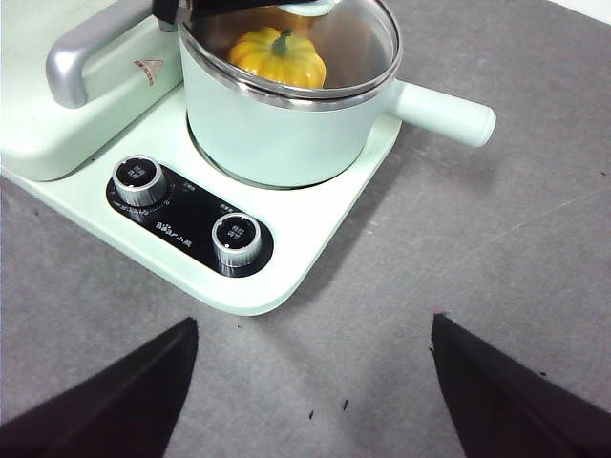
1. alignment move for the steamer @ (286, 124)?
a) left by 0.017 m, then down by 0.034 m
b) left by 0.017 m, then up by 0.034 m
b)
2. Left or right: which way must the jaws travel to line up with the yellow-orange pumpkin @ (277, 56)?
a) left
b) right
a)
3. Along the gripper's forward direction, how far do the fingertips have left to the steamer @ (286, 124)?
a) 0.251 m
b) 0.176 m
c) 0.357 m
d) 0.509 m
b)
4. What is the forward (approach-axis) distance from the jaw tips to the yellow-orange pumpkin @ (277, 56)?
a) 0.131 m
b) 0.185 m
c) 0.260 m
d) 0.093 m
c)
